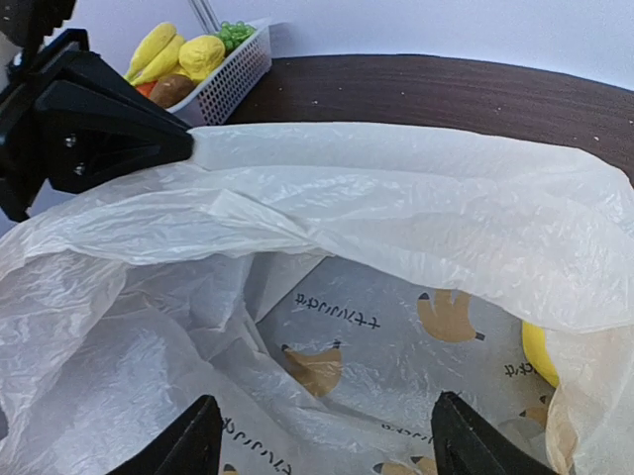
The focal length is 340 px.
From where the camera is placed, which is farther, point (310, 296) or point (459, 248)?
point (310, 296)

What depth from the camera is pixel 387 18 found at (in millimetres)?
514

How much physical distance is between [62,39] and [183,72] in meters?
0.37

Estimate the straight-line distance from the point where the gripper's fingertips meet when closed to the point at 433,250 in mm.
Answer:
63

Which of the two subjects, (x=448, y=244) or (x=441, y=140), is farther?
(x=441, y=140)

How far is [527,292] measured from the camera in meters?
0.10

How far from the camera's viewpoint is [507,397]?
19.6 cm

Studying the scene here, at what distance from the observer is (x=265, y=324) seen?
0.30 meters

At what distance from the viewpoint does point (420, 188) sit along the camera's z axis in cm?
11.2

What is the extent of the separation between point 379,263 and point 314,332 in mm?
184

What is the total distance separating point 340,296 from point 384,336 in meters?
0.06

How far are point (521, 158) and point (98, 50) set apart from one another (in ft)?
2.51

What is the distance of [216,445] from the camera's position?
0.286 ft

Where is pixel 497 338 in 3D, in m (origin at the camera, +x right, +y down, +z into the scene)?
(0.135, 0.079, 0.226)

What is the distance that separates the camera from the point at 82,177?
0.14 metres

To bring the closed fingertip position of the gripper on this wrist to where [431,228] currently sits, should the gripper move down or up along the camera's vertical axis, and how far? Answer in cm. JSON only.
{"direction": "up", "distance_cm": 5.7}

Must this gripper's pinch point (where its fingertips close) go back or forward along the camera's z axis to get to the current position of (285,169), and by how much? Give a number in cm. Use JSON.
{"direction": "forward", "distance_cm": 3.2}

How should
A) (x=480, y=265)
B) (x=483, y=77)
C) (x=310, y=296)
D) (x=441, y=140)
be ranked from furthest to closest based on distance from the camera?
(x=483, y=77) > (x=310, y=296) > (x=441, y=140) > (x=480, y=265)

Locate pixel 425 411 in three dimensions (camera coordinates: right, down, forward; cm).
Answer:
(7.5, 12.7, 21.3)

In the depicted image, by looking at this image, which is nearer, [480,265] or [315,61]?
[480,265]

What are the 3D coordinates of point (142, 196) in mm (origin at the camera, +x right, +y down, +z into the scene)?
(-76, -16, 127)

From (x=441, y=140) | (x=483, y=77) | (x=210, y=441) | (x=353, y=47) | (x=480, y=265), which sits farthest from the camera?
(x=353, y=47)

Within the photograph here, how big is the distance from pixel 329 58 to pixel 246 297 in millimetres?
507

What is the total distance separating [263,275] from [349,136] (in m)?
0.21

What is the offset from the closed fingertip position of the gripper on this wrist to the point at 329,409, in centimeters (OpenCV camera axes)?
(0.4, 7.6, 13.8)

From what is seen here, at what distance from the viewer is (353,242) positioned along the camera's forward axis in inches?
4.45

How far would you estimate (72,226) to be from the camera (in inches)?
4.71
